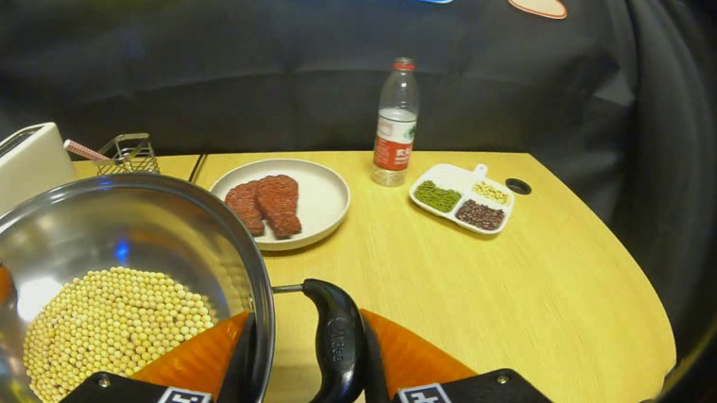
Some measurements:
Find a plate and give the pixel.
<314, 208>

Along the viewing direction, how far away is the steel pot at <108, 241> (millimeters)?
174

